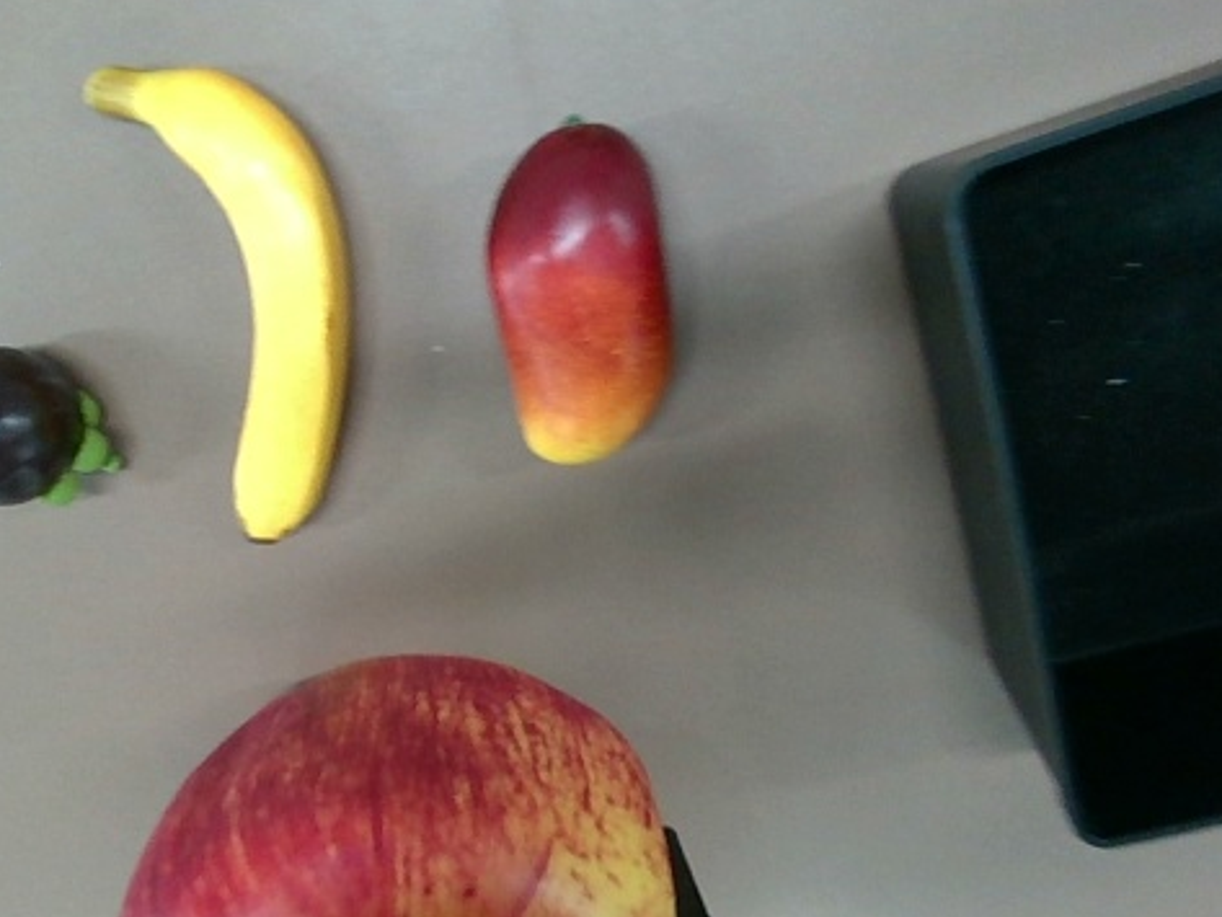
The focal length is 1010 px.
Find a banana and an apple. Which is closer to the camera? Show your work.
Banana: at (213, 120), depth ~ 35.4 cm
Apple: at (401, 895), depth ~ 10.2 cm
Depths: 10.2 < 35.4
Closer to the camera: apple
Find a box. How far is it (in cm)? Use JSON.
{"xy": [1109, 262], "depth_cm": 36.5}
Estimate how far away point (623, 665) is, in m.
0.444
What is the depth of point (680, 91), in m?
0.360
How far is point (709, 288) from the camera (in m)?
0.384
